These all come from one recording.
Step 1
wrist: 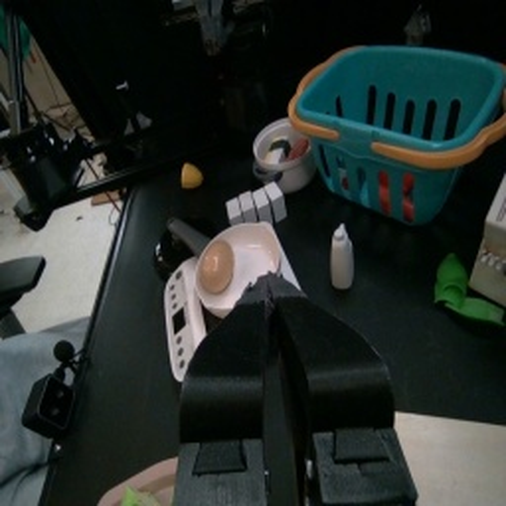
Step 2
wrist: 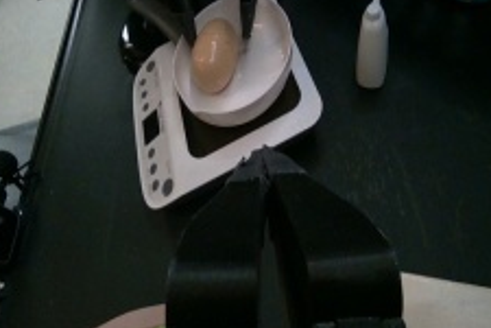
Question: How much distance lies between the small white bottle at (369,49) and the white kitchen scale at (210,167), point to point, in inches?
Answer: 6 in

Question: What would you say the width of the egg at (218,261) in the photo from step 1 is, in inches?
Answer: 2 in

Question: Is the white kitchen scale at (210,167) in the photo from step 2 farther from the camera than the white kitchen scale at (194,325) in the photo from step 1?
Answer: no

